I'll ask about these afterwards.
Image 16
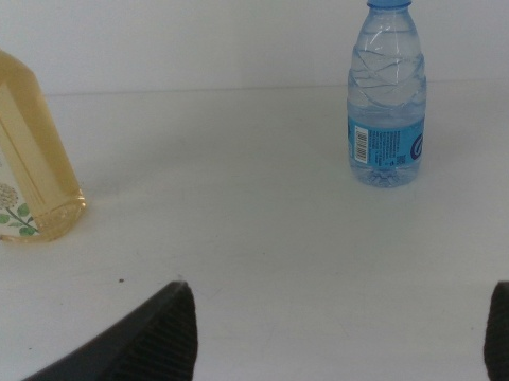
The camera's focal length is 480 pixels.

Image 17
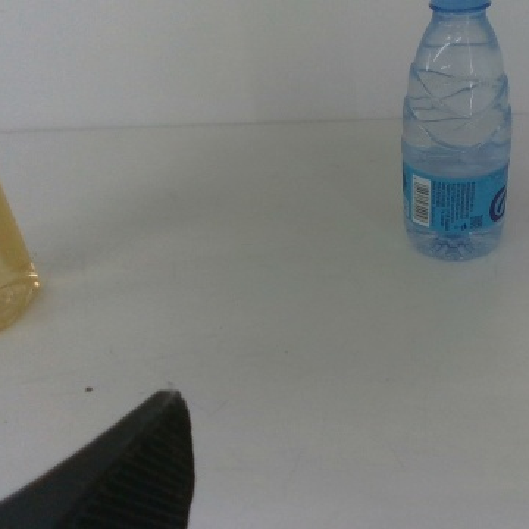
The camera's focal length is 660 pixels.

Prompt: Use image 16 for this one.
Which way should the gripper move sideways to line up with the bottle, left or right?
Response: Right

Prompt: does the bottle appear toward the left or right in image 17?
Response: Right

